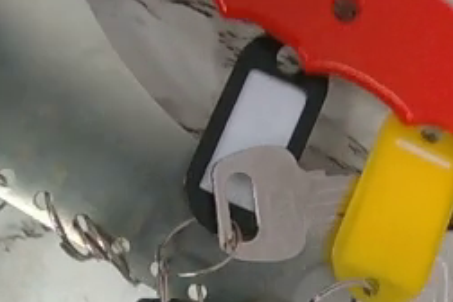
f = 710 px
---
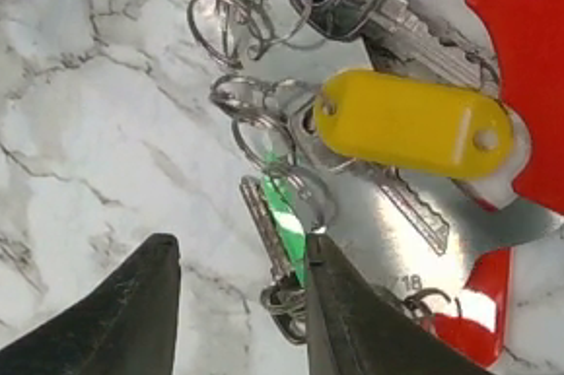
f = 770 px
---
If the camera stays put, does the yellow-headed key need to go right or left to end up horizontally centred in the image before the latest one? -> left
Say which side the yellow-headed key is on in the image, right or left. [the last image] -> right
